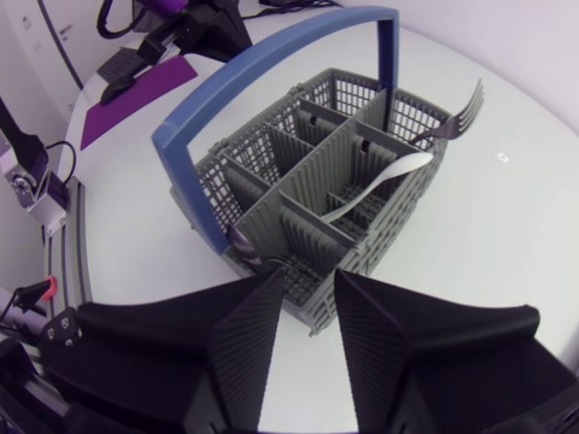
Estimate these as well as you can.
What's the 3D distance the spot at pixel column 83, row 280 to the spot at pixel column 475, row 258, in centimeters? around 50.7cm
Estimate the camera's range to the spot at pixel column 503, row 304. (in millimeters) around 217mm
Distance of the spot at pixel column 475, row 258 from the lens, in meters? around 0.251m
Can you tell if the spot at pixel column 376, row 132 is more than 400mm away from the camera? no
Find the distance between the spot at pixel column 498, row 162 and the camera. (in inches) around 12.2in
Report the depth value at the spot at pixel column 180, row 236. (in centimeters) around 33.3cm
